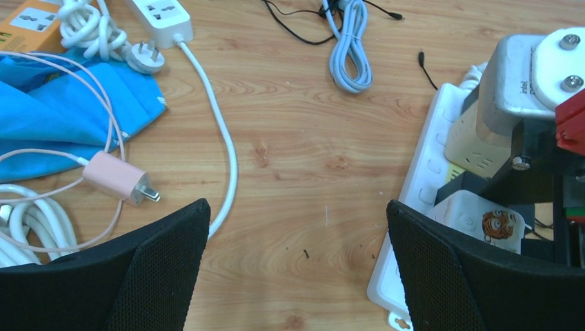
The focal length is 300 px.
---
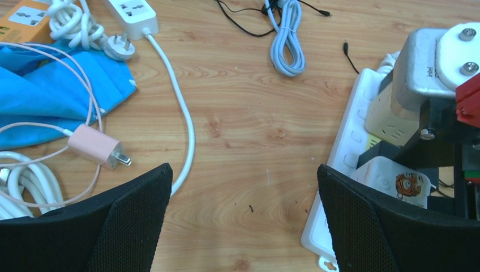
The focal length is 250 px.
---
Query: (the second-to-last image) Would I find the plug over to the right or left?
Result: Left
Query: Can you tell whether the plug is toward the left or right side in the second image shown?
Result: Left
